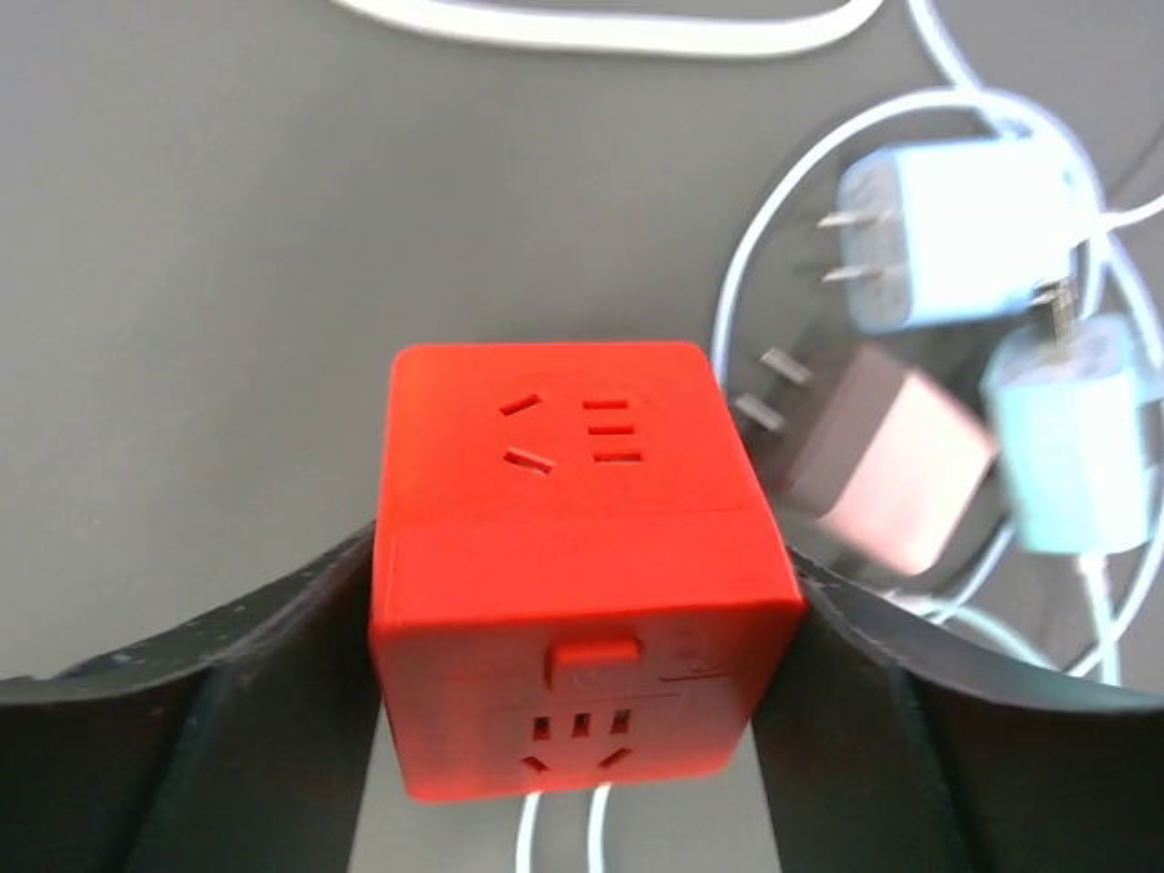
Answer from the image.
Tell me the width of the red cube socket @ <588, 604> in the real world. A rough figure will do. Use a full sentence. Edge to edge, the red cube socket @ <588, 604> spans 6 cm.
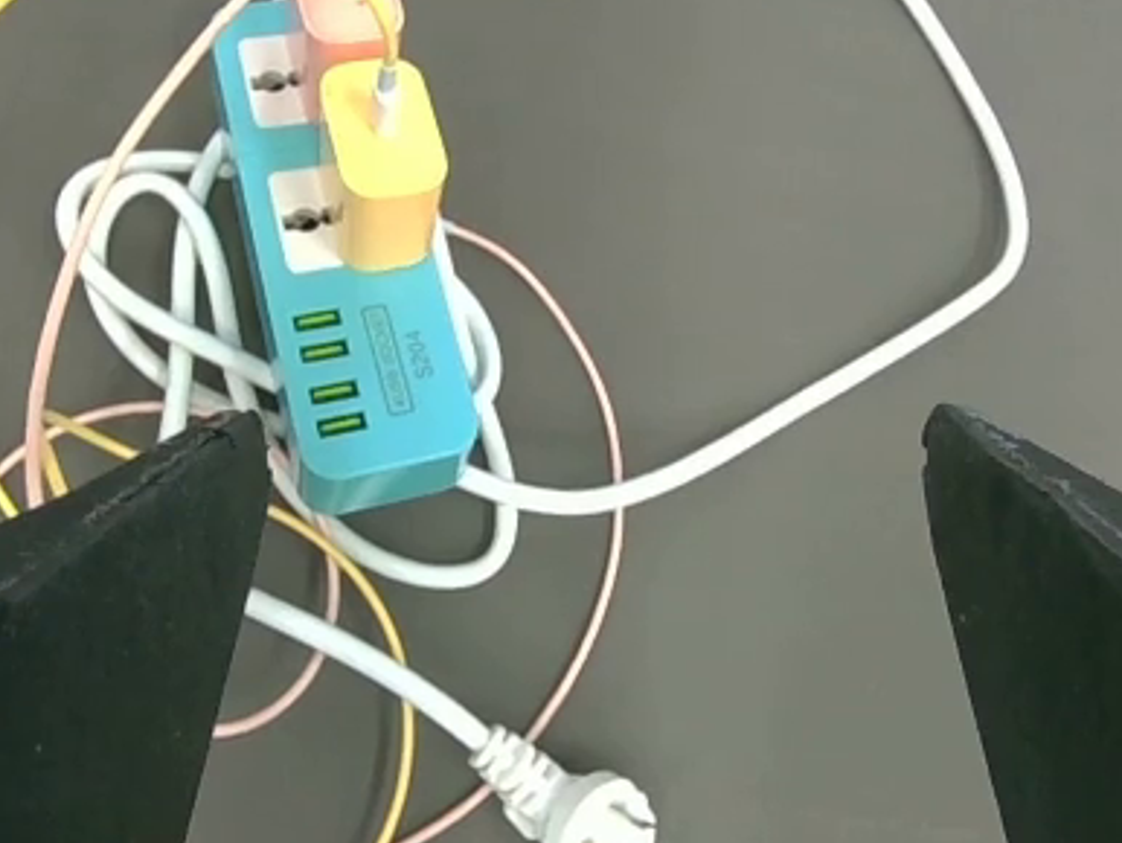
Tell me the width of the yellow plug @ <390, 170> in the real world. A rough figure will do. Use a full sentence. Edge to edge, the yellow plug @ <390, 170> spans 3 cm.
